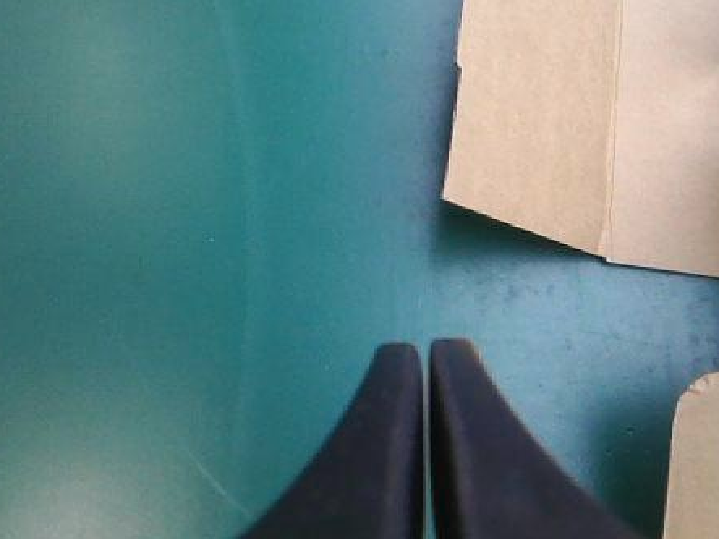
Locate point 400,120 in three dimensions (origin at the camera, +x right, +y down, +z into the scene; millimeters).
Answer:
(20, -74, 390)

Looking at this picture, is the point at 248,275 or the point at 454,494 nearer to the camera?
the point at 454,494

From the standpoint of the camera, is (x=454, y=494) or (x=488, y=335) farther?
(x=488, y=335)

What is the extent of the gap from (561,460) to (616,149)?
0.489 ft

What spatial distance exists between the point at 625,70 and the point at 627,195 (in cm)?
6.6

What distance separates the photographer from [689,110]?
0.384 meters

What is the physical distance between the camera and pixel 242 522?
1.189ft

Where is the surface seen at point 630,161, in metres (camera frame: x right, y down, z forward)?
(0.133, -0.053, 0.381)

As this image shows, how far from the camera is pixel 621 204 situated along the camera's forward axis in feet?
1.236

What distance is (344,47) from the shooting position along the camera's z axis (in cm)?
39.9

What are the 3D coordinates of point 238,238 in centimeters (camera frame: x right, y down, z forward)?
(-5.7, -1.5, 38.3)

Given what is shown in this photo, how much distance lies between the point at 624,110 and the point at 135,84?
0.799 ft

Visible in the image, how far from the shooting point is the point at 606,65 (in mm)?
384

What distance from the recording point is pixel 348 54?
398 mm

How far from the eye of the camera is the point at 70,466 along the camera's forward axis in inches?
14.49

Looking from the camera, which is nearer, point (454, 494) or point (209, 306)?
point (454, 494)

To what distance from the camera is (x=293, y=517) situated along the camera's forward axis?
77 mm

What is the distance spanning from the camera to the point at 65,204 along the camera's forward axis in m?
0.391

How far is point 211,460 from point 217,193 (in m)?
0.122

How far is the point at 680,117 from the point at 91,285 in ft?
0.963

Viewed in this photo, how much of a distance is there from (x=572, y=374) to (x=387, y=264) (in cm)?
9.8
